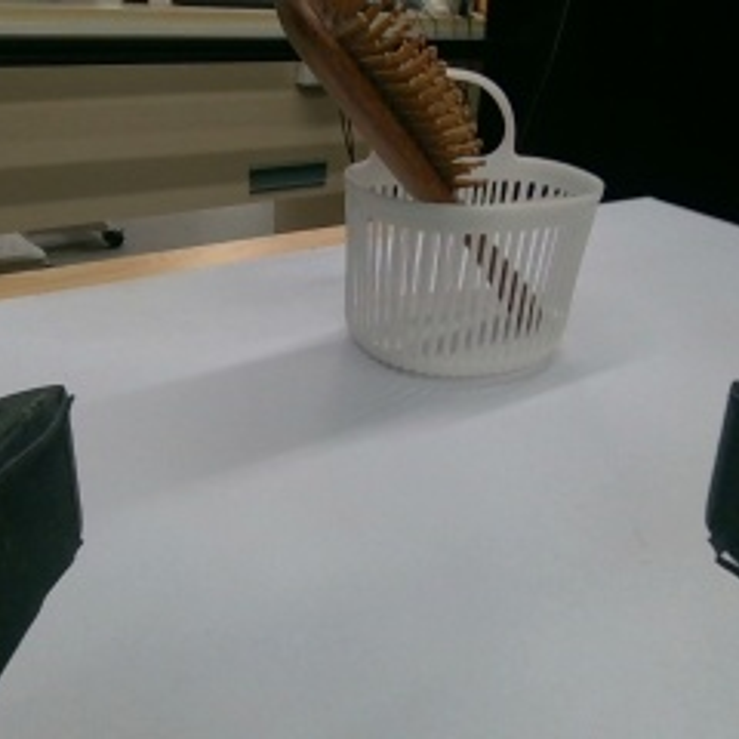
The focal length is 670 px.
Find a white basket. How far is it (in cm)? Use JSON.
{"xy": [463, 269], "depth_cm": 31.4}
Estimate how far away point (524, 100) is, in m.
1.449
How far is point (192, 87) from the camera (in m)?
1.412
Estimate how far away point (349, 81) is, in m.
0.255
